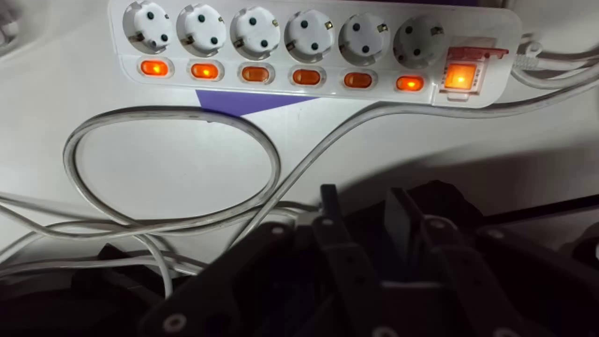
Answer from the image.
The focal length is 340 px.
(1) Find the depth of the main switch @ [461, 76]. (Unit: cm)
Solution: 27.3 cm
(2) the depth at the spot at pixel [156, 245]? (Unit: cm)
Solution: 41.5 cm
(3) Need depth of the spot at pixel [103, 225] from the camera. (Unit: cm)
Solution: 40.2 cm
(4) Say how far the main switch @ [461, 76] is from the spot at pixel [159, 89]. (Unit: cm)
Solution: 27.0 cm
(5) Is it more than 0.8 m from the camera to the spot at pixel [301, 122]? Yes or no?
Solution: no
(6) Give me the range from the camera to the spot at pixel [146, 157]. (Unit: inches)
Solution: 14.2 in
